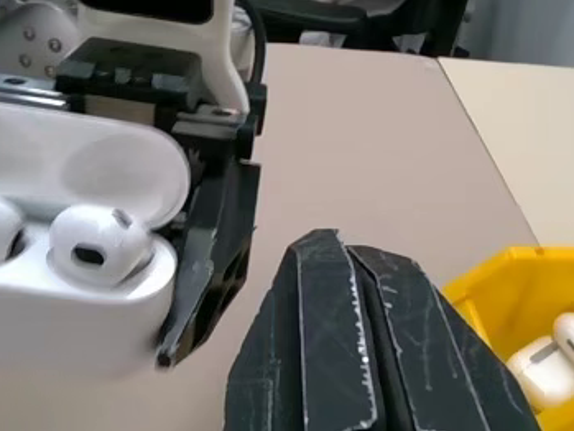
Operator: Could you estimate how far the white case at (30, 280) is from the camera? [metres] Reply in plain English.
Robot: It's about 0.120 m away.
Operator: the spot at pixel (273, 336) further than 0.1 m from cam
(Y/N)
Robot: N
Operator: Camera-to-spot at pixel (232, 380) range? [metres] Reply in plain English.
Robot: Maybe 0.065 m.
Operator: Tell me: the spot at pixel (555, 323) or the spot at pixel (30, 5), which is nearer the camera? Reply in plain English.
Robot: The spot at pixel (30, 5) is nearer.
